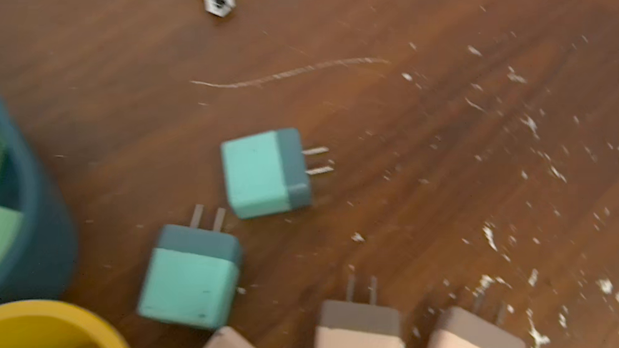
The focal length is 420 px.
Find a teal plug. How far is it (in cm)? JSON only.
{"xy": [190, 286], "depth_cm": 20.9}
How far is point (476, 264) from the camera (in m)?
0.25
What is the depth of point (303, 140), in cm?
27.8
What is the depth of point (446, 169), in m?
0.28
